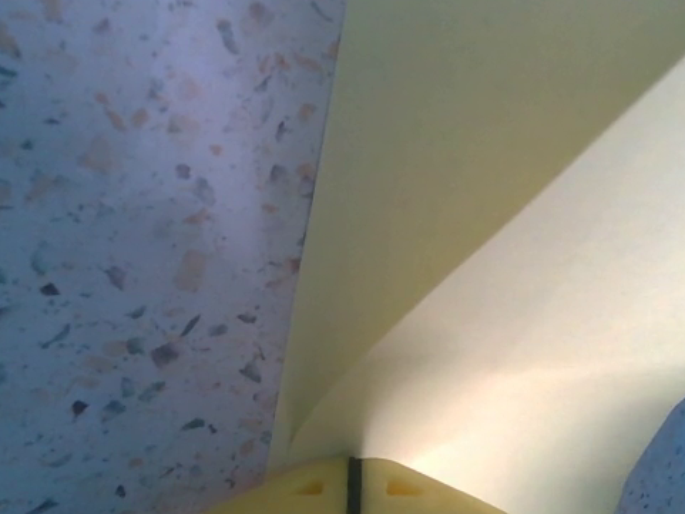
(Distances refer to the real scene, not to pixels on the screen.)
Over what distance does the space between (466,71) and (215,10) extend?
35mm

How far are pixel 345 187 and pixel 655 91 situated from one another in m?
0.064

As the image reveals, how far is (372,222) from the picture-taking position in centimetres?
7.9

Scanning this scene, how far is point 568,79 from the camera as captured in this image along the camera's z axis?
0.088 m

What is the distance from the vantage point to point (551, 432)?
0.382 feet

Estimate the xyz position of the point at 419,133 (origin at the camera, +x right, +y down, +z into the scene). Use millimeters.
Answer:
(11, -17, 78)

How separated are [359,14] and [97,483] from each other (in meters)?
0.069

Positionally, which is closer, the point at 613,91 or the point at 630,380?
the point at 613,91

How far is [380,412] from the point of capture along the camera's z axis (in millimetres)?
91

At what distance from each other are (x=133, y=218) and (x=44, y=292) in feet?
0.041

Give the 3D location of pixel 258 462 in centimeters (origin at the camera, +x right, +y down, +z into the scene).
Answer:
(-1.3, 3.1, 8.2)

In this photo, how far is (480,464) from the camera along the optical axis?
10.8 centimetres

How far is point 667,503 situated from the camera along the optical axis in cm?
15.9

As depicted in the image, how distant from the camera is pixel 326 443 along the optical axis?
8.7 cm

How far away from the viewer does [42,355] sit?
63 mm

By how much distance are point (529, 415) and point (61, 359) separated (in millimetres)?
87

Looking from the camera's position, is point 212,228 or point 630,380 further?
point 630,380

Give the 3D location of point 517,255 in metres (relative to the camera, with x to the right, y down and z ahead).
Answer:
(0.030, 0.000, 0.095)

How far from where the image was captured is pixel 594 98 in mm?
92

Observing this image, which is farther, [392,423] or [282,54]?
[392,423]

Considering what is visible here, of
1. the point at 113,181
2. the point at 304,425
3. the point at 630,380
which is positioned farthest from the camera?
the point at 630,380

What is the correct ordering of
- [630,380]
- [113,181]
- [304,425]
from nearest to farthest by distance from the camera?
[113,181] → [304,425] → [630,380]

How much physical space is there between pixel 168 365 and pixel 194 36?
40mm
